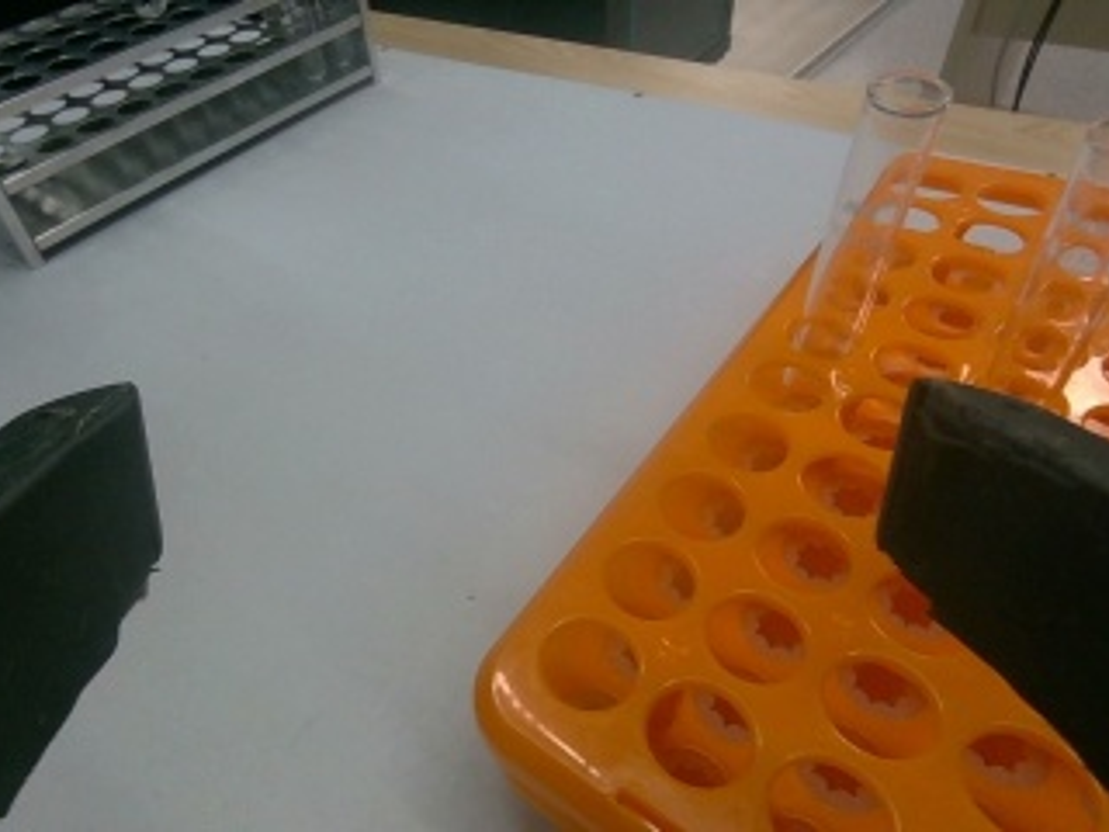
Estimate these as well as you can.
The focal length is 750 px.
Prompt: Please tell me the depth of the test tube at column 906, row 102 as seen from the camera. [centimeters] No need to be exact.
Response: 14

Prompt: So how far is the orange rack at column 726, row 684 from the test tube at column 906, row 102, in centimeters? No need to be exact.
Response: 12

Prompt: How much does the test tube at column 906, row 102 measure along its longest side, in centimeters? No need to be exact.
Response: 7

